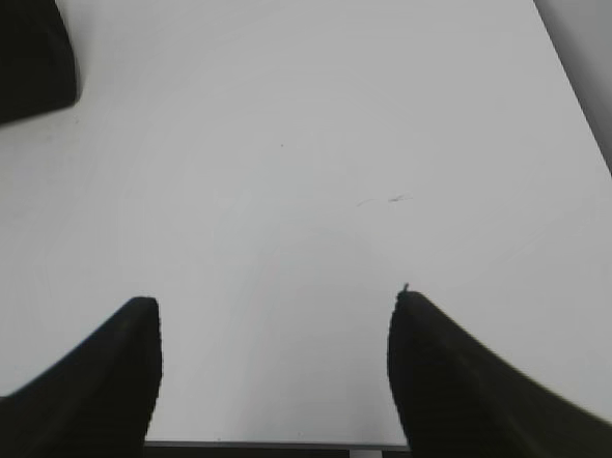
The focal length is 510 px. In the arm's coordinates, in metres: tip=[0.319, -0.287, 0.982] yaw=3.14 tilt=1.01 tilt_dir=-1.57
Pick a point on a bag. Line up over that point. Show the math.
Bag: pixel (5, 57)
Going straight down, the gripper lands at: (276, 447)
Gap right in the picture ≈ -0.157 m
Gap up in the picture ≈ 0.212 m
Picture right, in the arm's axes = (cos(yaw), sin(yaw)) = (cos(3.14), sin(3.14)) = (-1.000, 0.002)
Picture up, in the arm's axes = (-sin(yaw), cos(yaw)) = (-0.002, -1.000)
Move = gap right × picture right + gap up × picture up = -0.157 × (-1.000, 0.002) + 0.212 × (-0.002, -1.000) = (0.157, -0.212) m
New position = tip + move = (0.319, -0.287) + (0.157, -0.212) = (0.476, -0.499) m
Distance to move = √(0.157² + (-0.212)²) = 0.264 m
Already lined up (within 0.02 m)? 0.264 ≥ 0.02, so no
